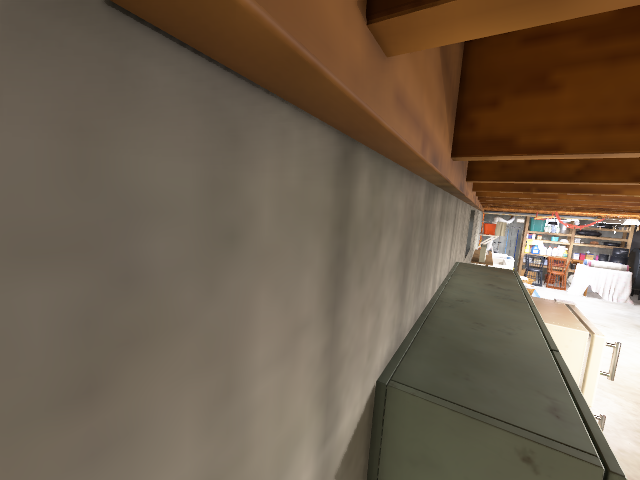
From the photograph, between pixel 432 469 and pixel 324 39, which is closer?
pixel 324 39

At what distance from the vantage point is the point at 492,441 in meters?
0.331

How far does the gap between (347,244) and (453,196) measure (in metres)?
0.851

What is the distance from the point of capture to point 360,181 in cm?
27.0

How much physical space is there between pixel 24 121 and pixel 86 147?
14 mm

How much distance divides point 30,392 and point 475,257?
436.0cm

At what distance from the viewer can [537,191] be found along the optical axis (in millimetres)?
1082

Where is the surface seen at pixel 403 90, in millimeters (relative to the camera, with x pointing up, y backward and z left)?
(117, -220, -65)

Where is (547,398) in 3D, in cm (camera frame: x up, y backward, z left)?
(-21.7, -38.6, -31.2)

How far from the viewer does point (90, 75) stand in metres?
0.085

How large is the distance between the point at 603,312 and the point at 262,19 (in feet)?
29.266

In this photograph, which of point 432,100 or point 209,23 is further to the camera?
point 432,100

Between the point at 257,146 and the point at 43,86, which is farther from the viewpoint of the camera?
the point at 257,146

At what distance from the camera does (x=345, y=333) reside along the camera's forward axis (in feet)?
0.930

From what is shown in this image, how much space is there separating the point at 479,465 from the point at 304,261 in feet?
1.167

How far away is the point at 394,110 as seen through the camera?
0.207 meters

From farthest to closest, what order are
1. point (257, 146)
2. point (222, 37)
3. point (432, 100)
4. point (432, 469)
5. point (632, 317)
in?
point (632, 317)
point (432, 469)
point (432, 100)
point (257, 146)
point (222, 37)

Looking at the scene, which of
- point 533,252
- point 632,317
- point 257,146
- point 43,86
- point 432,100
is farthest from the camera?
point 533,252

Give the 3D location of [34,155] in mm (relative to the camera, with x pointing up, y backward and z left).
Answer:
(23, -77, 78)

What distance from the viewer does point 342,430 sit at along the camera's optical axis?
30.9 centimetres

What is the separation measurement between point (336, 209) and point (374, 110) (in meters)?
0.084

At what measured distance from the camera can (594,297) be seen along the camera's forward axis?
7398 mm

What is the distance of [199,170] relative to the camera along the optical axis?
121 mm
